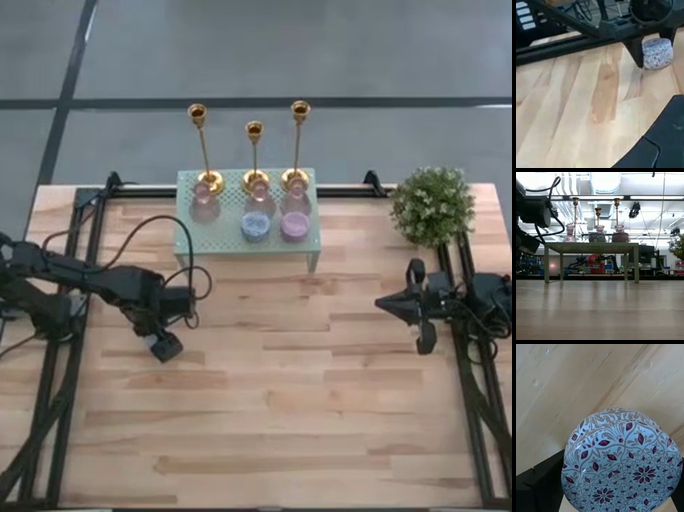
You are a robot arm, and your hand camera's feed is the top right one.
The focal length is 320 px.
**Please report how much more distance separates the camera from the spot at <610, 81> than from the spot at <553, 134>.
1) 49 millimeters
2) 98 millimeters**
2) 98 millimeters

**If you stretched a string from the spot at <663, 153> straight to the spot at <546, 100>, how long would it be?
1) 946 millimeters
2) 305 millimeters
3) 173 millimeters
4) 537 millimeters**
4) 537 millimeters

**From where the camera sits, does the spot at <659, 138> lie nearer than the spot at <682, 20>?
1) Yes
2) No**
1) Yes

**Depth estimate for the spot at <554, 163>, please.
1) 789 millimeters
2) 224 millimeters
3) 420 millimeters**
3) 420 millimeters

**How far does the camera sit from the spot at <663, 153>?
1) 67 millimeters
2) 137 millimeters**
1) 67 millimeters

